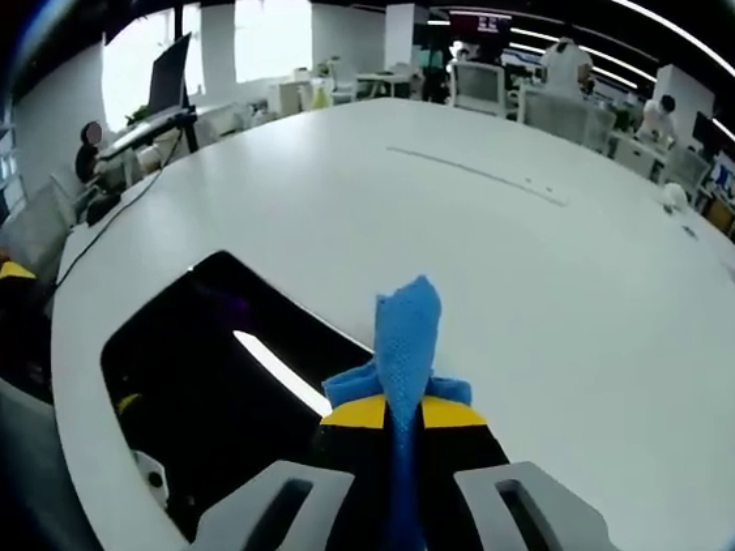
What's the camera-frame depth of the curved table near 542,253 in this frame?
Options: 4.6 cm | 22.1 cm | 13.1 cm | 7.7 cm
22.1 cm
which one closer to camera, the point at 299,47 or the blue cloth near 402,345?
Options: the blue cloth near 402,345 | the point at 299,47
the blue cloth near 402,345
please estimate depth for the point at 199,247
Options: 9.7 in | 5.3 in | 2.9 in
9.7 in
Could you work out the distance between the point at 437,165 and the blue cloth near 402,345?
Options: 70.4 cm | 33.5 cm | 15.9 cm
33.5 cm
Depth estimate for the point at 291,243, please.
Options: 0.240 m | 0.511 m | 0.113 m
0.240 m
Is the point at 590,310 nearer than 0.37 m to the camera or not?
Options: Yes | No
Yes
